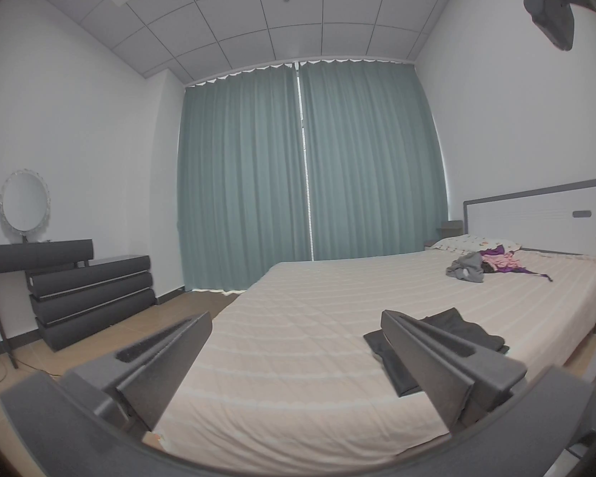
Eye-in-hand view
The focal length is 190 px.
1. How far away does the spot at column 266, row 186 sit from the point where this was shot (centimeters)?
Roughly 197.3 cm.
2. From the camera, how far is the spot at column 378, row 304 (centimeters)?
Roughly 67.2 cm.
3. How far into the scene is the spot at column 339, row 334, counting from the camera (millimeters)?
Roughly 498 mm.
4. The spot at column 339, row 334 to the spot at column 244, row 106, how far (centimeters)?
Roughly 250.8 cm.
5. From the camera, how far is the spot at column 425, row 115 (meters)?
Roughly 1.752 m.
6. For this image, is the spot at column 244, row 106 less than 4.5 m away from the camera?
Yep.
